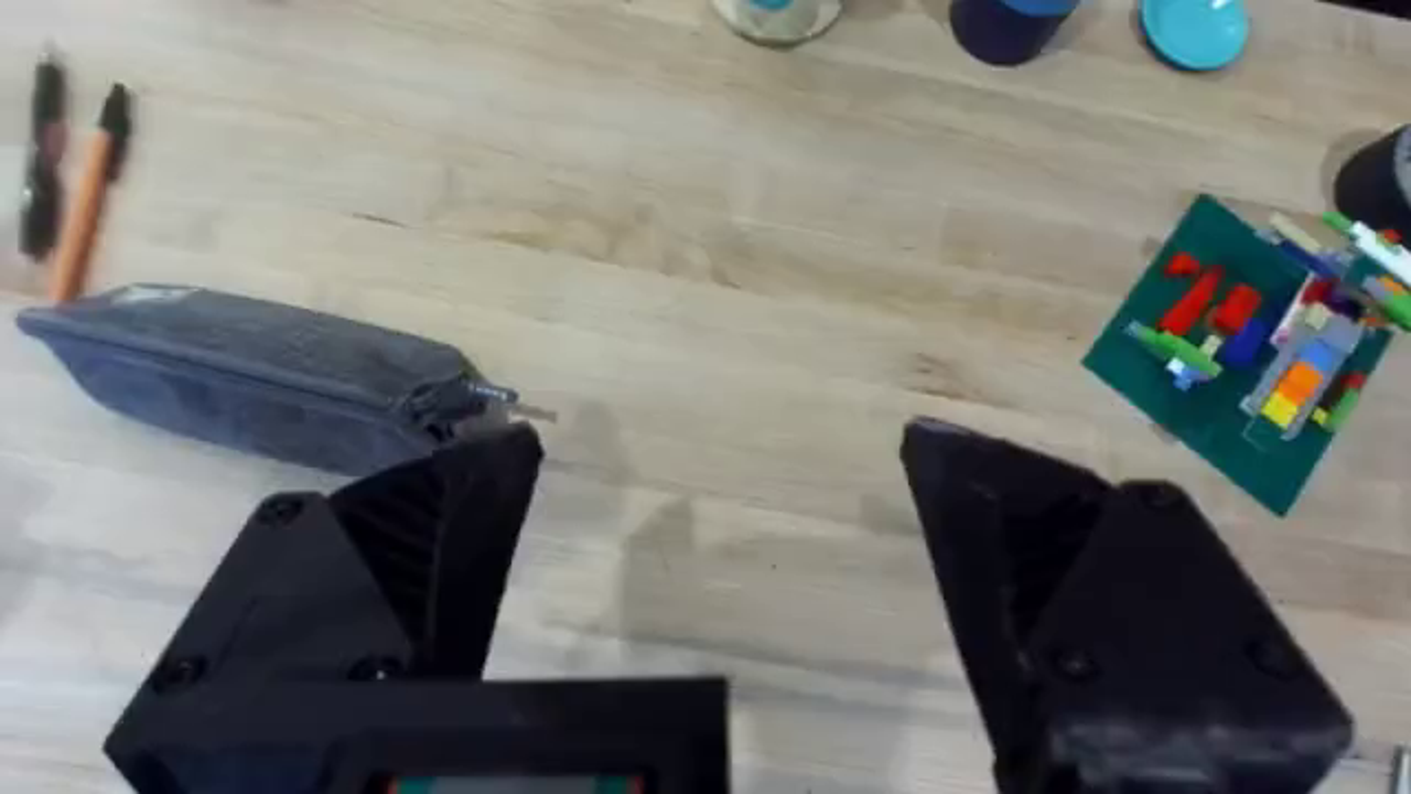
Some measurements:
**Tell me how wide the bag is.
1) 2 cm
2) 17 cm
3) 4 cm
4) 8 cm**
4

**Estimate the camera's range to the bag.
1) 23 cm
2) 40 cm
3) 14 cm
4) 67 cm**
2

